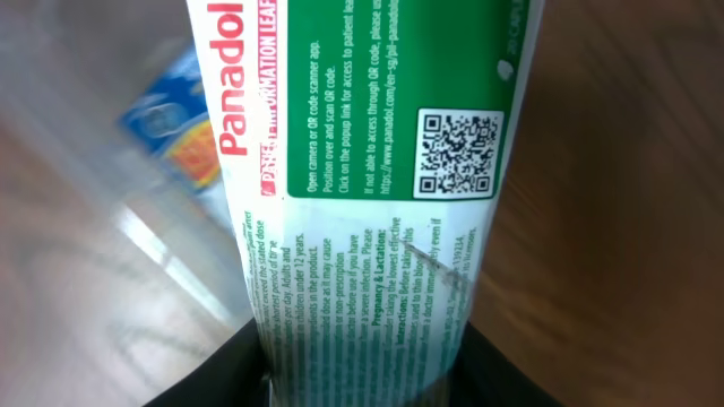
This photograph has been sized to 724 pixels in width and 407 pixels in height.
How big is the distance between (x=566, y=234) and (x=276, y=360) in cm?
30.3

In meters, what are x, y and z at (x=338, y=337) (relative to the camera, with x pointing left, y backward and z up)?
(0.003, -0.064, -0.024)

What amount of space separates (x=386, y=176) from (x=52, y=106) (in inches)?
13.00

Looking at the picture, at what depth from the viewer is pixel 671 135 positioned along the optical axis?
30.4 cm

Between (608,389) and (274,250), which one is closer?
(274,250)

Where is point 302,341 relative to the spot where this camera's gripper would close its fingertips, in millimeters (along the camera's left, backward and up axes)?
(10, 30, 10)

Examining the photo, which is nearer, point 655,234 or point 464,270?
point 464,270

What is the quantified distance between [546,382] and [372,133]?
0.343 meters

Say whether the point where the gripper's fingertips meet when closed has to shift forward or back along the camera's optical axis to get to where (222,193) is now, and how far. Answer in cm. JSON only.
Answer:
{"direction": "forward", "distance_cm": 16.4}

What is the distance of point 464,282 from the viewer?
61mm

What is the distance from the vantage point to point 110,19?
27.5cm

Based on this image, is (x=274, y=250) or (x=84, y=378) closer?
(x=274, y=250)

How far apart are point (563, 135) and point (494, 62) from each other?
0.290 meters

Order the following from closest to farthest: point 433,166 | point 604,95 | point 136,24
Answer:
point 433,166 < point 136,24 < point 604,95

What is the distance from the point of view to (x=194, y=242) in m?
0.288

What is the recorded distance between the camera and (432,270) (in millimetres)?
61

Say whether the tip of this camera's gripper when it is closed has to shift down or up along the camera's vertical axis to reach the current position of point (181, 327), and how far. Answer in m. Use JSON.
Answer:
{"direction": "down", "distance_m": 0.065}

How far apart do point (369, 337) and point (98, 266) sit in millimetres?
304

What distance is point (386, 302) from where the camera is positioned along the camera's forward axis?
6.2 cm

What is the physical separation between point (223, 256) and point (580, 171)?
0.299 metres

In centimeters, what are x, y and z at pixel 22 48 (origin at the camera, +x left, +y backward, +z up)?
(25.2, -27.3, 11.5)

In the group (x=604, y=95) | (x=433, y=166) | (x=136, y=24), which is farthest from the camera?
(x=604, y=95)

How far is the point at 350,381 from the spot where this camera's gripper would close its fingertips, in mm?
29

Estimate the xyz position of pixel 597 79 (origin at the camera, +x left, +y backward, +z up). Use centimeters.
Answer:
(-19.6, -29.8, 10.0)

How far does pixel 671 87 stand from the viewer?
0.988 ft

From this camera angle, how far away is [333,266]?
0.201 feet

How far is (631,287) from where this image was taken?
0.310 metres
